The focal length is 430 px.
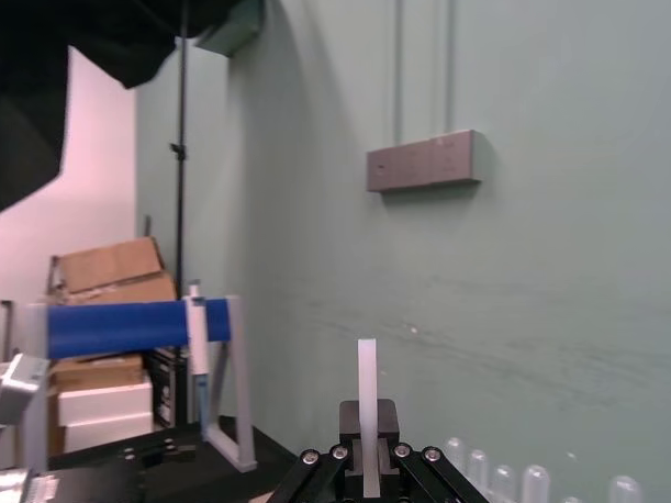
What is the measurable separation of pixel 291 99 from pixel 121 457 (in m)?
1.02

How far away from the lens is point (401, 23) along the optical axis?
90.2 centimetres

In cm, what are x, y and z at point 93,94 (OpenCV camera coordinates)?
(-131.2, -85.0, 235.8)

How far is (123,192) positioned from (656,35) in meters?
2.50

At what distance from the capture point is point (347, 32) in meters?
1.04

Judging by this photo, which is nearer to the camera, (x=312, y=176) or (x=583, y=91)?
(x=583, y=91)

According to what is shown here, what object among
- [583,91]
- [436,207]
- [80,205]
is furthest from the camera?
[80,205]

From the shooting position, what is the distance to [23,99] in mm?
1129

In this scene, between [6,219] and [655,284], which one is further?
[6,219]

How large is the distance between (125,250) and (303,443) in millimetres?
1079

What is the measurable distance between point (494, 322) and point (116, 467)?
1.947ft

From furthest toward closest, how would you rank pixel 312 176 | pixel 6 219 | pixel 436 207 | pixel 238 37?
pixel 6 219 > pixel 238 37 > pixel 312 176 > pixel 436 207

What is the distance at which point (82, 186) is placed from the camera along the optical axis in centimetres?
233.8

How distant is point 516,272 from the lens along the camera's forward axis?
71.0 cm

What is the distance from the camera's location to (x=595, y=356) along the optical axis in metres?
0.62

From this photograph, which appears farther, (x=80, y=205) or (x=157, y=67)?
(x=80, y=205)

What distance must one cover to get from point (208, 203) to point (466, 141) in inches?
46.61

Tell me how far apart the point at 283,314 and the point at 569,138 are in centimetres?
87.2

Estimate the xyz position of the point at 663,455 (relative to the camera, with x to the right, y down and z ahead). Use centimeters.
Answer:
(43.0, 26.7, 55.2)

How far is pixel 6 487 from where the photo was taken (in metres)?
0.37

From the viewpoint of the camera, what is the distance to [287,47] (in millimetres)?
1241

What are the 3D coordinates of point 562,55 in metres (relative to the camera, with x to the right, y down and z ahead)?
(0.345, -0.298, 0.653)

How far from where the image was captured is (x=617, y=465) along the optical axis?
0.59 metres
